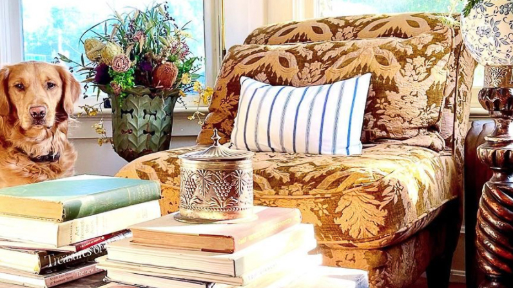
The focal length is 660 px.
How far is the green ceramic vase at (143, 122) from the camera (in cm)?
274.4
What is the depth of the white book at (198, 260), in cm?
101.4
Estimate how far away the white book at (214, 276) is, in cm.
104.1
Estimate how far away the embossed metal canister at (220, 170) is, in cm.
106.0
